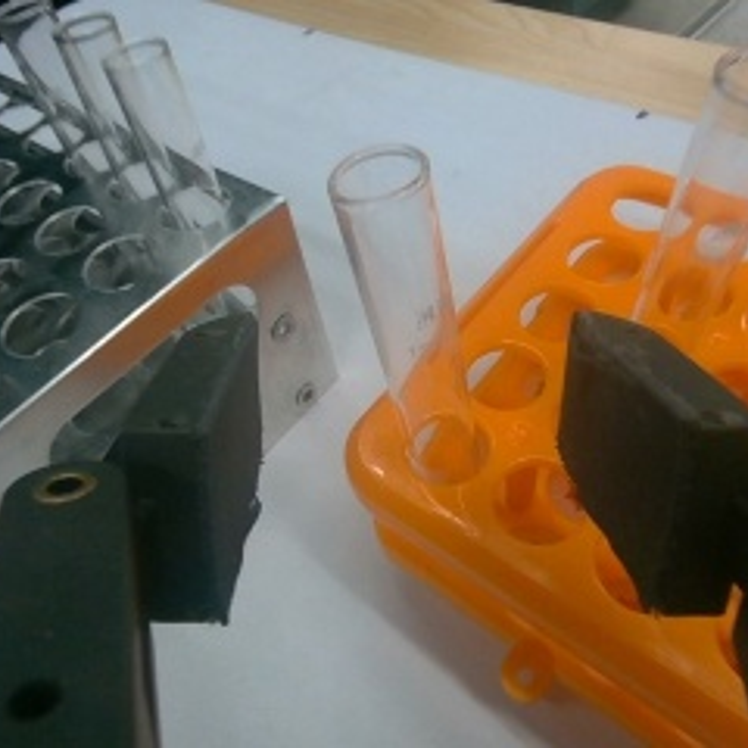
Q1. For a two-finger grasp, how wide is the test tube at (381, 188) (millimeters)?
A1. 14 millimeters

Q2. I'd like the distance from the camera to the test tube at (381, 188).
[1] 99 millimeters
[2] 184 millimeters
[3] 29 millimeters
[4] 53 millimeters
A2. 1

